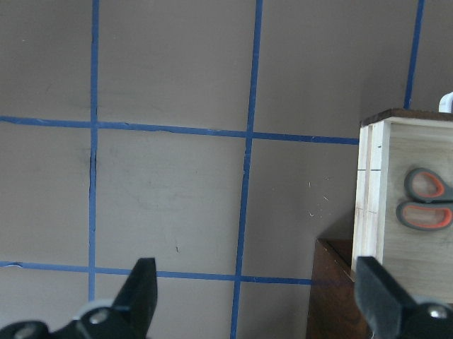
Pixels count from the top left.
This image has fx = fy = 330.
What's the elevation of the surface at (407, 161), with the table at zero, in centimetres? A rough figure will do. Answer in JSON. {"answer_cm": 11}
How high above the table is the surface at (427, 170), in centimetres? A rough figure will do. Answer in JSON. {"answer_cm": 11}
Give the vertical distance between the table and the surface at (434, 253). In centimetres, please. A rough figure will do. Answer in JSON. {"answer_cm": 12}
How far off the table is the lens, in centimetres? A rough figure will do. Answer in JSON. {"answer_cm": 51}
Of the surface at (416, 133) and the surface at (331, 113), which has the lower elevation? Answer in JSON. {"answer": "surface at (331, 113)"}
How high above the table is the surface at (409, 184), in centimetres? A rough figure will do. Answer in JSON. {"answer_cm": 12}
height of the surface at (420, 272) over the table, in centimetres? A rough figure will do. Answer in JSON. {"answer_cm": 13}
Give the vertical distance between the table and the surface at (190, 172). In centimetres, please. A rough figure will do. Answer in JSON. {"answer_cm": 0}
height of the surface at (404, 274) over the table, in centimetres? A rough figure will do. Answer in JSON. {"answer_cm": 13}
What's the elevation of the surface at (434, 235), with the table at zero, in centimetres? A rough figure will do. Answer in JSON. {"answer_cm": 12}
